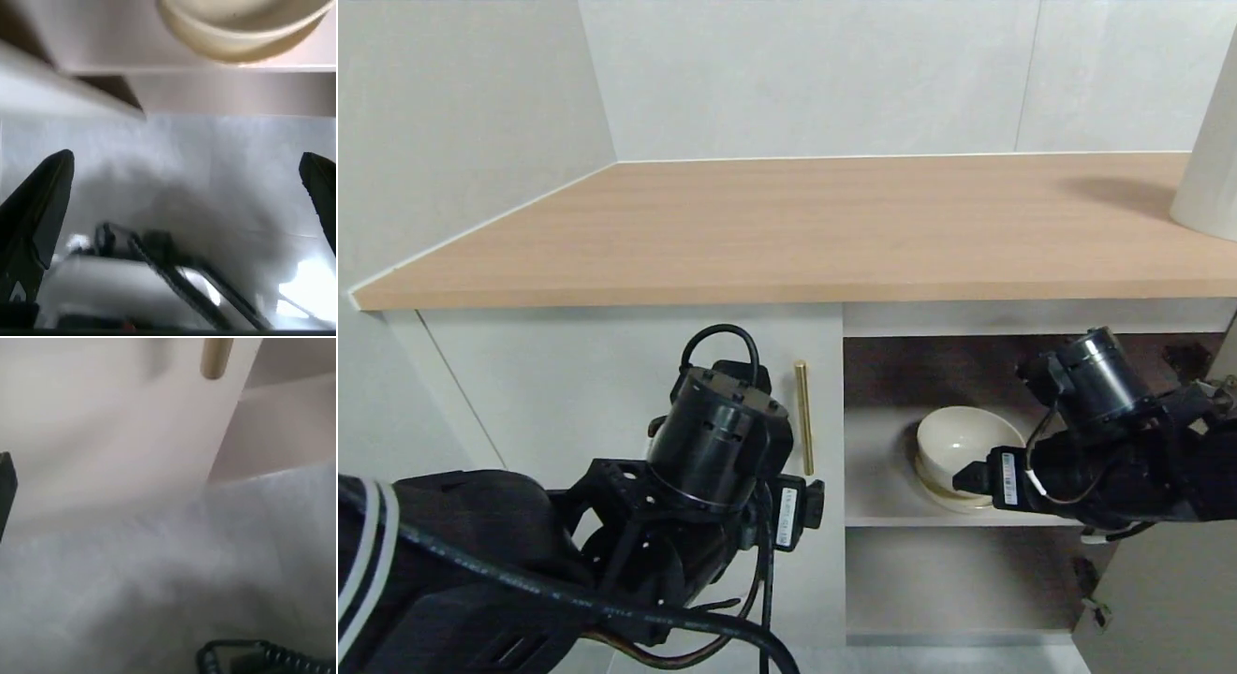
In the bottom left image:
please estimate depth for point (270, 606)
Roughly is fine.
Around 76 centimeters.
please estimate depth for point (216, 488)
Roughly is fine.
Around 79 centimeters.
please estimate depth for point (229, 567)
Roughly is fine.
Around 77 centimeters.
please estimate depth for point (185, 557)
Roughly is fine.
Around 77 centimeters.
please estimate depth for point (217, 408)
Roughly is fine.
Around 32 centimeters.
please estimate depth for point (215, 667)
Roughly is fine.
Around 52 centimeters.
